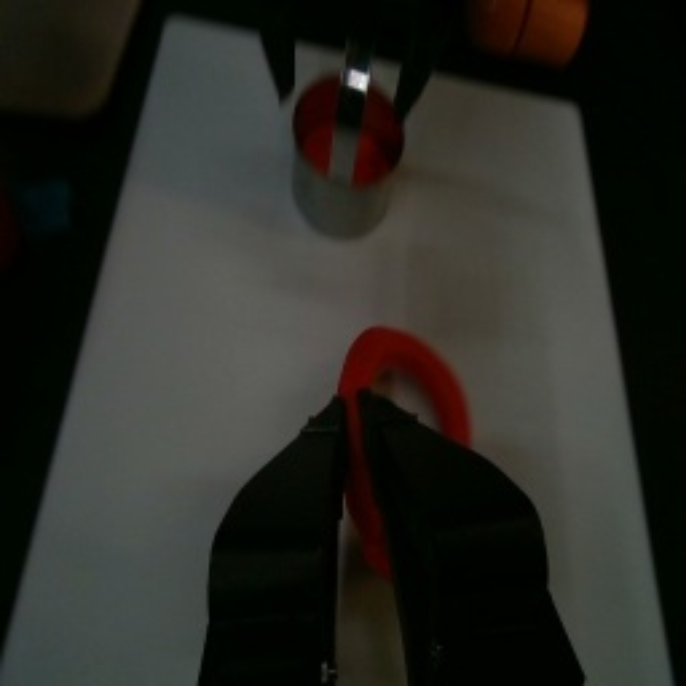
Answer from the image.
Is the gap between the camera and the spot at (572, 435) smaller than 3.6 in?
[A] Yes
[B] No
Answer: [B]
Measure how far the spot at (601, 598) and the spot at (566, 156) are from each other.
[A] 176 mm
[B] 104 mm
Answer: [A]
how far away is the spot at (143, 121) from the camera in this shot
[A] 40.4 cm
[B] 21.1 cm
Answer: [B]
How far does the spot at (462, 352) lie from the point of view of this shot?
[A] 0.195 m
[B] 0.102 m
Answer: [A]
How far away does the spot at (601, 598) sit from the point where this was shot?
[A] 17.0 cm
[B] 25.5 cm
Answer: [A]
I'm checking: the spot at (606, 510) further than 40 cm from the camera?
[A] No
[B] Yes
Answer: [A]
